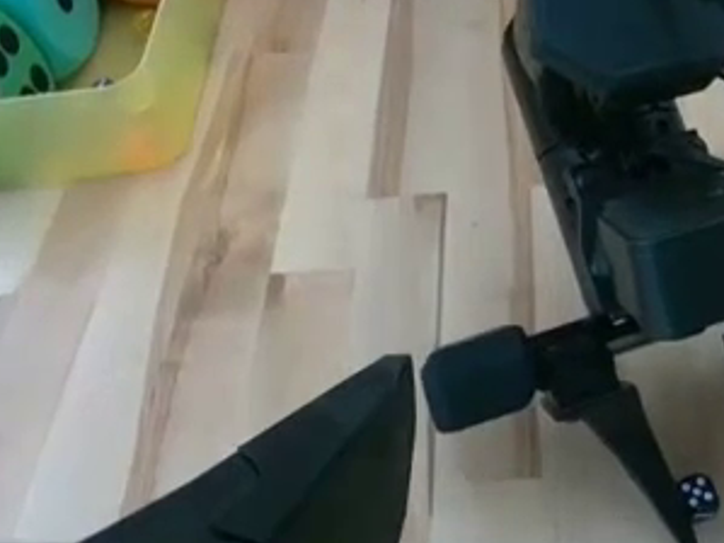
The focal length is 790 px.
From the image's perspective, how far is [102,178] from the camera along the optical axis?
0.47 meters

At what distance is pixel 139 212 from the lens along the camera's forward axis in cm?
45.1

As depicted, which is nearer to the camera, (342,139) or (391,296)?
(391,296)

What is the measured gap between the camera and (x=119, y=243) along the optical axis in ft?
1.45

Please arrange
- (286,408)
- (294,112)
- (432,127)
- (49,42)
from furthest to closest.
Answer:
(49,42)
(294,112)
(432,127)
(286,408)

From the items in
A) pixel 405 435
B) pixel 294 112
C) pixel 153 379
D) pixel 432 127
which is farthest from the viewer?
pixel 294 112

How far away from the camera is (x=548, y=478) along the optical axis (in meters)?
0.31

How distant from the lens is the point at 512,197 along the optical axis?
393 millimetres

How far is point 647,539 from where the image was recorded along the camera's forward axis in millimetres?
282

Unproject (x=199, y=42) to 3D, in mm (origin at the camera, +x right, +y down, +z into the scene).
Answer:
(-96, -140, 501)

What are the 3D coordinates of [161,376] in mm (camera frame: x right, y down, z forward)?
(-89, 48, 384)

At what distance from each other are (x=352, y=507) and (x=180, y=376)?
1.031 ft

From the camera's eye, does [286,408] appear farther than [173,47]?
No

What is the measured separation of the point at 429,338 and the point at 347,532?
0.926 feet

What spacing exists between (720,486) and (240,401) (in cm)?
20.6

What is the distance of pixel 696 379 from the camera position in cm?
31.2

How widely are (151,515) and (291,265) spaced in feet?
1.10

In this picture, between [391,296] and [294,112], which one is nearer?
[391,296]

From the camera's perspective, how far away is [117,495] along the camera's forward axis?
13.92 inches

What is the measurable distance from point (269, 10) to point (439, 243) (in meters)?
0.24

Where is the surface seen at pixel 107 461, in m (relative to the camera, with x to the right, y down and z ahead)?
(-0.106, 0.081, 0.364)

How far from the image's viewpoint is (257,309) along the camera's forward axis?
1.289ft

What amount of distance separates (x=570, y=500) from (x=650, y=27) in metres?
0.19
